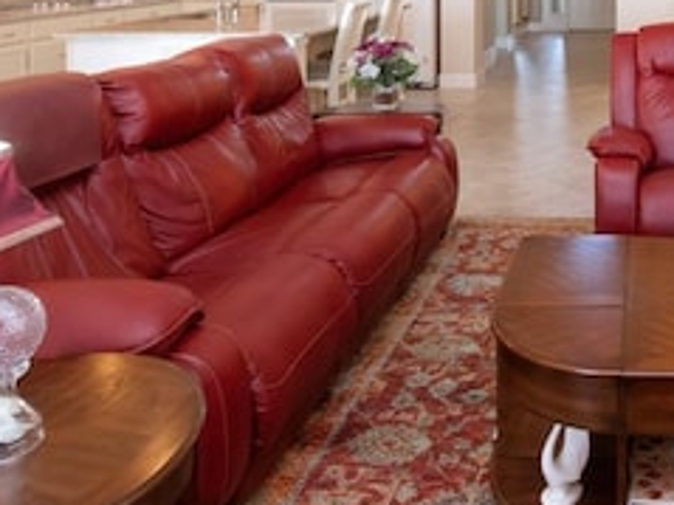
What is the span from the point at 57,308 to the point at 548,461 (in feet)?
3.65

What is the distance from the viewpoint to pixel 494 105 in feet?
30.9

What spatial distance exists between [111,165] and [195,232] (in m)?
0.37

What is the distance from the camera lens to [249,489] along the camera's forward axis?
9.35 ft

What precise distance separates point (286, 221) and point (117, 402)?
1843mm

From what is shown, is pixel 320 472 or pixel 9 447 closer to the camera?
pixel 9 447

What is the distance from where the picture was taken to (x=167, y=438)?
1869mm

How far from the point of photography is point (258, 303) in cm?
283

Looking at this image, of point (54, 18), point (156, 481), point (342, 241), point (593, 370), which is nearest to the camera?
point (156, 481)

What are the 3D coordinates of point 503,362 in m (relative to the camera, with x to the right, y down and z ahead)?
(0.38, 0.25, 2.60)

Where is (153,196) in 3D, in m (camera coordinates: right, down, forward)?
(-0.54, -0.18, 3.54)

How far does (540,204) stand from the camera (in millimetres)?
5780

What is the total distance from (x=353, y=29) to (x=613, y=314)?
16.4ft

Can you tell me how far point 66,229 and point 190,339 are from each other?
0.73 metres

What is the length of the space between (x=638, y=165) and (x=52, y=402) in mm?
2735

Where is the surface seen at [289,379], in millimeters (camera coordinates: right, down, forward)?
(-101, 285, 2687)

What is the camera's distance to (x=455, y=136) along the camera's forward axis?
8.04m

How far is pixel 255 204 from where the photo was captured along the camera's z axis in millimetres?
4073

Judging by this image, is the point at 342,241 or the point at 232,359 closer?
the point at 232,359

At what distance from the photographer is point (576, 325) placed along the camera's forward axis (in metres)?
2.60

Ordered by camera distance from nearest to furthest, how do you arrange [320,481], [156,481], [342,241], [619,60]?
[156,481]
[320,481]
[342,241]
[619,60]

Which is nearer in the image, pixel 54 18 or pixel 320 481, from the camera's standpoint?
pixel 320 481

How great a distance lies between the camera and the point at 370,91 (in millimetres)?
6582
